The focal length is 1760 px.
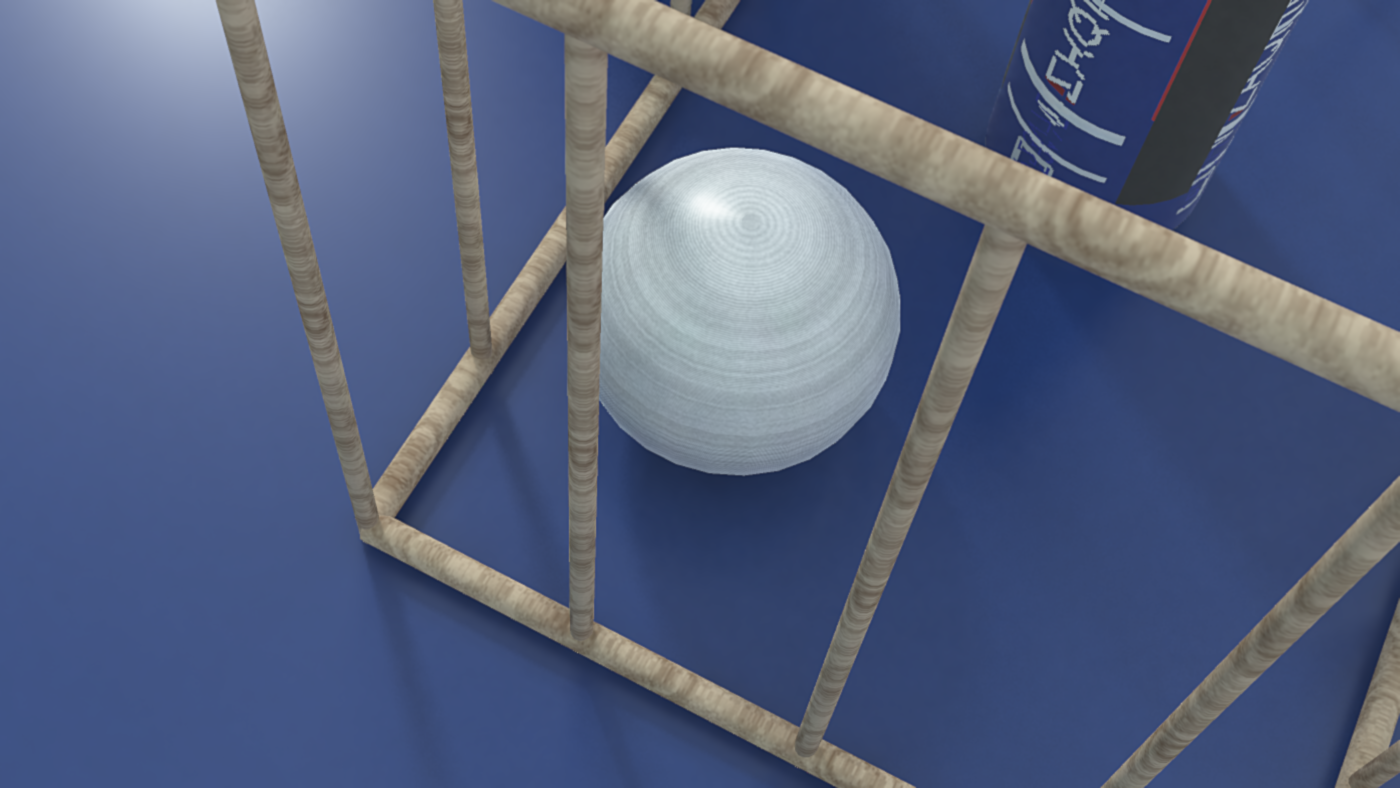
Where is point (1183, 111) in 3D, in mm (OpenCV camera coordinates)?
(100, -58, 363)

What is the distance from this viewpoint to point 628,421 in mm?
349

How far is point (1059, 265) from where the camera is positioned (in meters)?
0.411

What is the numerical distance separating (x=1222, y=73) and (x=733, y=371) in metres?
0.118

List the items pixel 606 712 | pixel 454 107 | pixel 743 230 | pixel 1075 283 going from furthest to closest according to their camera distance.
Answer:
1. pixel 1075 283
2. pixel 606 712
3. pixel 743 230
4. pixel 454 107

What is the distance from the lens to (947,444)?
38.7 centimetres

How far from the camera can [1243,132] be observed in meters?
0.433

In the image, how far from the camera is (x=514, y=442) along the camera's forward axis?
0.380 m

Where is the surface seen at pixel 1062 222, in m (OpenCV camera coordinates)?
(0.036, -0.017, 0.175)

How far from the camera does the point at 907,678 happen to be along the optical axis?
361mm

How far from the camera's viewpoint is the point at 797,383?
0.332m

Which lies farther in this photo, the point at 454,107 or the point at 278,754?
the point at 278,754

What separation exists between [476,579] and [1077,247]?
0.676 feet

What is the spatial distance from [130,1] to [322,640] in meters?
0.176

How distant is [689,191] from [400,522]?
9.2 centimetres

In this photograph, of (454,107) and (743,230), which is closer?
(454,107)

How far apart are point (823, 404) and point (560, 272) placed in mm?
90

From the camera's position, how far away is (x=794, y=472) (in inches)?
15.01

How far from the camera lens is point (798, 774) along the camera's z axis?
0.350 meters

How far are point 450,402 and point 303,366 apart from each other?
3.7cm

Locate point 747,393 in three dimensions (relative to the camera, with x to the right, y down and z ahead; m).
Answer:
(0.009, 0.000, 0.331)

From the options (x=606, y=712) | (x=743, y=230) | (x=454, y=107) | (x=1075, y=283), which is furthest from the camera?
(x=1075, y=283)
